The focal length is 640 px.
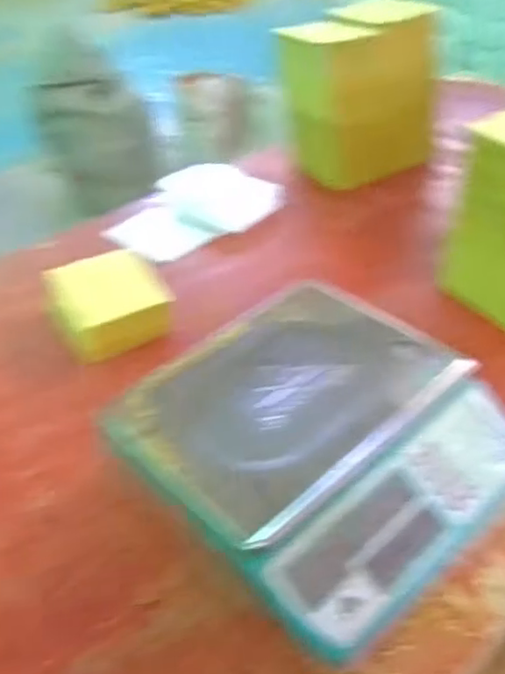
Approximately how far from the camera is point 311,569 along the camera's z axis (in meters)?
0.493

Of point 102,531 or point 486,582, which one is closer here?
point 486,582

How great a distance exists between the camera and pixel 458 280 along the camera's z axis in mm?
838

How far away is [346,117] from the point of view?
1.060m

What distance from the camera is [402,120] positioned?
1.068m

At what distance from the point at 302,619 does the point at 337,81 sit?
2.758 feet

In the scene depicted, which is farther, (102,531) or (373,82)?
(373,82)

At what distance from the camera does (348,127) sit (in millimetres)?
1067

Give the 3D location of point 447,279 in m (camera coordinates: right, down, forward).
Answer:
(0.260, -0.077, 0.848)

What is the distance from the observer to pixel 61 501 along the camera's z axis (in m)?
0.657

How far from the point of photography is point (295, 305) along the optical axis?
700mm

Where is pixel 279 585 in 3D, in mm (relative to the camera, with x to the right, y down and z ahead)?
(20, 190, 479)

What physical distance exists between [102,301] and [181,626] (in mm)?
442

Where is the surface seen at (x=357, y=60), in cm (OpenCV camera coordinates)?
(16.4, -42.7, 102.2)

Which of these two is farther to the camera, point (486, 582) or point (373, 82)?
point (373, 82)

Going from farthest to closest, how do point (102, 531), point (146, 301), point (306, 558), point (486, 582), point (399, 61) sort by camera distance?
1. point (399, 61)
2. point (146, 301)
3. point (102, 531)
4. point (486, 582)
5. point (306, 558)

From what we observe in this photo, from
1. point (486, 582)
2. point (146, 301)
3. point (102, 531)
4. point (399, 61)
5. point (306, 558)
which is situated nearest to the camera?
point (306, 558)

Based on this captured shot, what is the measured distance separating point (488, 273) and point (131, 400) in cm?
47.2

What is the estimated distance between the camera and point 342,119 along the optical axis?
3.489ft

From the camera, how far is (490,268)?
31.39 inches

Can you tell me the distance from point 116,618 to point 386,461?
0.907ft

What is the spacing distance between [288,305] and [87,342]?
27.0 centimetres

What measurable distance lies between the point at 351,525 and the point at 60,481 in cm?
32.7
